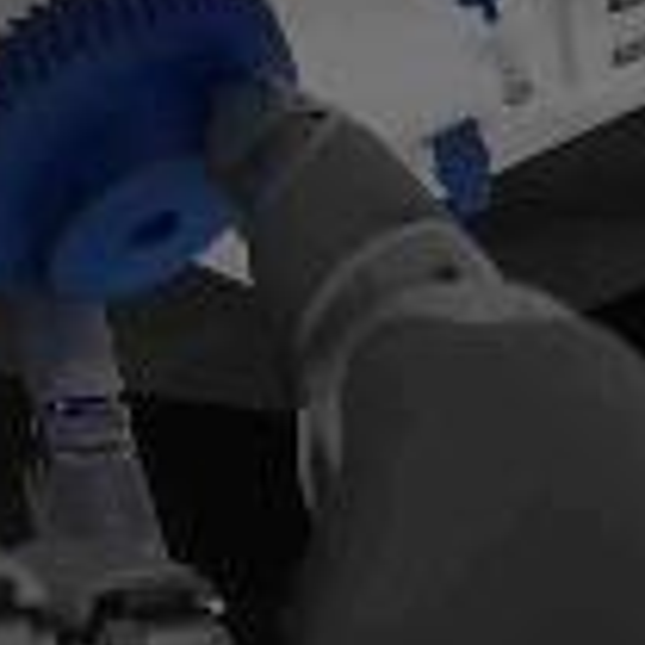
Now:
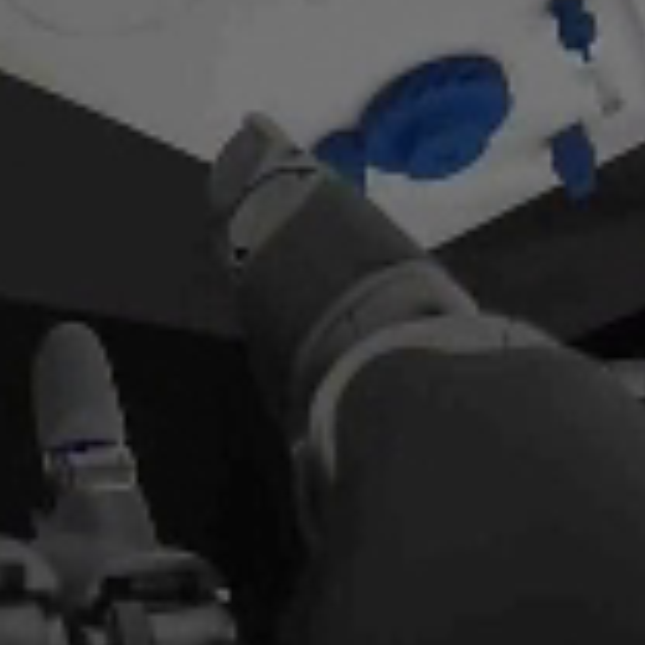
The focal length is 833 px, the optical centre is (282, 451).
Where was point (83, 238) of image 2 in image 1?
out of view
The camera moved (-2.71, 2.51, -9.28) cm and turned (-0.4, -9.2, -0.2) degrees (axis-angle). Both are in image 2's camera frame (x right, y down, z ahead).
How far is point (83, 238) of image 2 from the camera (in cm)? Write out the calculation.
Match in image 1: out of view, so can't triangulate
Depth ≈ 36.0 cm
